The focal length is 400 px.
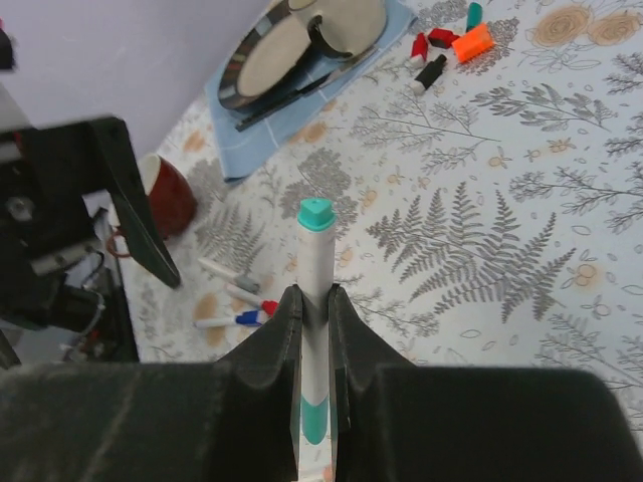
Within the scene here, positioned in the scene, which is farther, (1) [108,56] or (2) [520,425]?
(1) [108,56]

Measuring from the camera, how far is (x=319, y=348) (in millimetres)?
140

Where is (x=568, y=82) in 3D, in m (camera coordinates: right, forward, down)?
(0.180, 0.285, -0.119)

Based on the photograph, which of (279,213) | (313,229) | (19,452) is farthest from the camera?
(279,213)

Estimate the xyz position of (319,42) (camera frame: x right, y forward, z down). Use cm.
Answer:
(-0.2, 41.5, -21.5)

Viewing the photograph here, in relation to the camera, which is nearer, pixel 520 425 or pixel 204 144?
pixel 520 425

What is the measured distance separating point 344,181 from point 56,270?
0.825ft

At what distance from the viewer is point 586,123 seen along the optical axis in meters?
0.264

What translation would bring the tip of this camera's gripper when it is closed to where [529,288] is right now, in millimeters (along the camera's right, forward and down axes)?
(129, 92, 7)

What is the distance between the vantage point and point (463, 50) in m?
0.349

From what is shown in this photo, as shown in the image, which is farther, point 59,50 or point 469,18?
point 59,50

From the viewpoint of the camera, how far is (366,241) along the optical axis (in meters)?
0.339

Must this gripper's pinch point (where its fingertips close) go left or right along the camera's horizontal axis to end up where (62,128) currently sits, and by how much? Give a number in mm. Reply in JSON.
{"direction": "left", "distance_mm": 165}

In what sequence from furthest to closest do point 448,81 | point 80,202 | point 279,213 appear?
point 279,213 > point 448,81 > point 80,202

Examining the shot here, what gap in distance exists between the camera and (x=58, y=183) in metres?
0.256

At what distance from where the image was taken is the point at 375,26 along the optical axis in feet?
1.475

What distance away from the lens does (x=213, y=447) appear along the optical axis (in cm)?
3.2

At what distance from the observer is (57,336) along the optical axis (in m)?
0.663

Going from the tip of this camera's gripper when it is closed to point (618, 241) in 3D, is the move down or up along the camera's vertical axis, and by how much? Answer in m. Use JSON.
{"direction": "up", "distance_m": 0.021}

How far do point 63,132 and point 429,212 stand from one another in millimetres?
263

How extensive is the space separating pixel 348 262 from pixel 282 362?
0.265m

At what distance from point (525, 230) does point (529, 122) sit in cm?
9.1

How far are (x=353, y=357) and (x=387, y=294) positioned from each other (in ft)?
0.740

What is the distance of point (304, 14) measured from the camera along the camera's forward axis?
42.3cm

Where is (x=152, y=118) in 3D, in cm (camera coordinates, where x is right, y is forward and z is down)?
(-33.8, 78.0, -25.2)

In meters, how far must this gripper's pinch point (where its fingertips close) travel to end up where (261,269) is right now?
0.269
